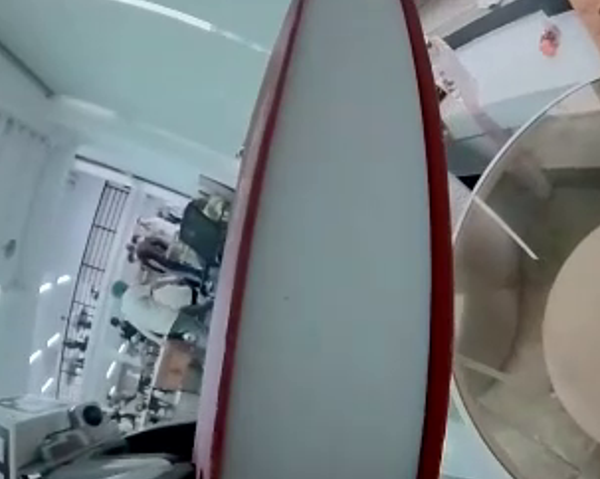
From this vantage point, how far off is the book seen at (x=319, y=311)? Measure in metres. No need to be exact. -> 0.07
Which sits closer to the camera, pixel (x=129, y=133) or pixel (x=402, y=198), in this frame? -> pixel (x=402, y=198)
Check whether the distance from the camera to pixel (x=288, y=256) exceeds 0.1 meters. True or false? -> false
